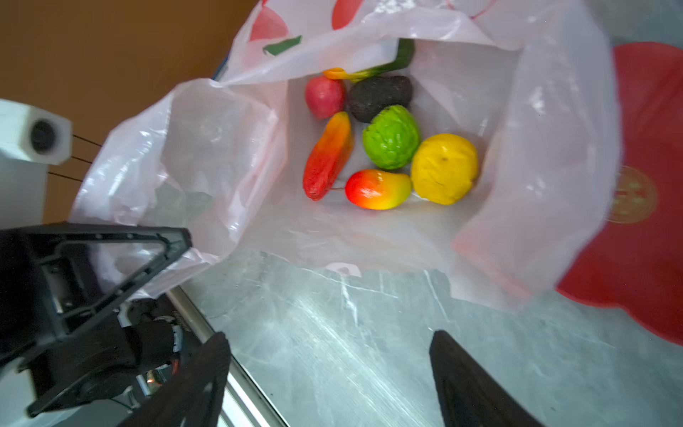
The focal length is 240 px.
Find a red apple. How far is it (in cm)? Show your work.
Pixel: (326, 92)
Edge pixels: (305, 97), (344, 97)
Size in pixels = 344 − 305 = 39 px
Real size ≈ 5.6 cm
Depth = focal length × real size ÷ size in pixels = 240 × 5.6 ÷ 39 = 34.5 cm
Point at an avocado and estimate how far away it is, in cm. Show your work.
Pixel: (378, 92)
Edge pixels: (348, 108), (410, 82)
Size in pixels = √((410 − 348)² + (108 − 82)²) = 67 px
Real size ≈ 8.7 cm
Depth = focal length × real size ÷ size in pixels = 240 × 8.7 ÷ 67 = 31.2 cm
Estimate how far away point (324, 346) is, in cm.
31.2
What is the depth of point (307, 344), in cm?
31.9
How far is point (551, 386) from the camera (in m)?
0.24
